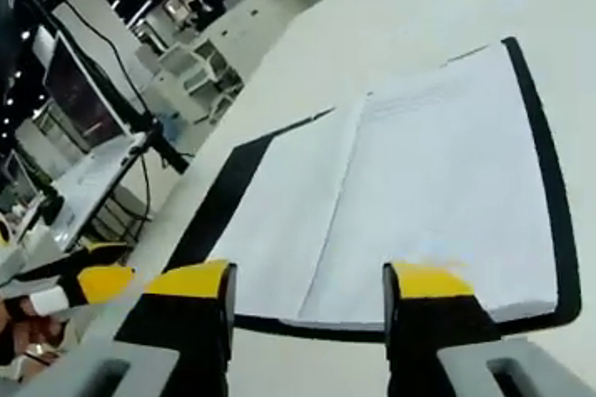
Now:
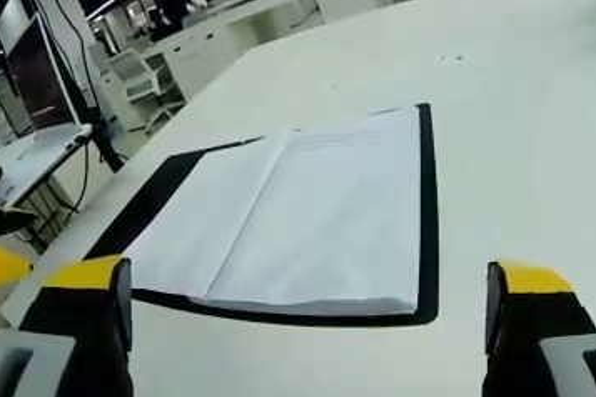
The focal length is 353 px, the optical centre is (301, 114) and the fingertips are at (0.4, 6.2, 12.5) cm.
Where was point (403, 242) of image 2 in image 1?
[529, 216]
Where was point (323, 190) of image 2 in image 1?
[419, 161]
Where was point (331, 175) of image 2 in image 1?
[424, 141]
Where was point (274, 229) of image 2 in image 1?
[370, 218]
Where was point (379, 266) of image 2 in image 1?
[507, 251]
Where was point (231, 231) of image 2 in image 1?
[320, 225]
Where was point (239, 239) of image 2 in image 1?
[331, 234]
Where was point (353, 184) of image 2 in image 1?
[452, 147]
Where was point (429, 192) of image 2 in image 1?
[543, 144]
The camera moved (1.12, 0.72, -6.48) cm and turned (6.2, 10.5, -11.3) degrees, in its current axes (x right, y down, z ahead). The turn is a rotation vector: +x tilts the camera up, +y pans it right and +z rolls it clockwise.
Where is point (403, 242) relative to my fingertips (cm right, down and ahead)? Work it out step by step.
In image 1: (529, 216)
Lens distortion: too large to triangulate
Depth ≈ 26.6 cm
Right of the camera ≈ 8.3 cm
Down from the camera ≈ 10.5 cm
Offset = (right, down, depth) − fingertips = (8.3, 10.5, 26.6) − (0.4, 6.2, 12.5) = (7.9, 4.3, 14.1) cm
Would the fingertips close on that exact spot? no
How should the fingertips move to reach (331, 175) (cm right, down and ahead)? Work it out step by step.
In image 1: (424, 141)
Lens distortion: small
With the camera's turn undone = (424, 141) rotated by (-6.2, -10.5, 11.3) degrees = (346, 195)
Disparity in y = 195 − 175 = 20 px
Pixels from centre = 195 − 114 = 81 px
Depth = (focal length × move down − pixels from centre × move ahead) / disparity = (353 × 0.72 − 81 × (-6.48)) / 20 = (254.16 − (-524.88)) / 20 = 779.04 / 20 = 39.0 cm
Right of the camera ≈ 3.4 cm
Down from the camera ≈ 6.9 cm
Offset = (right, down, depth) − fingertips = (3.4, 6.9, 39.0) − (0.4, 6.2, 12.5) = (3.0, 0.7, 26.5) cm
Would the fingertips close on that exact spot? no
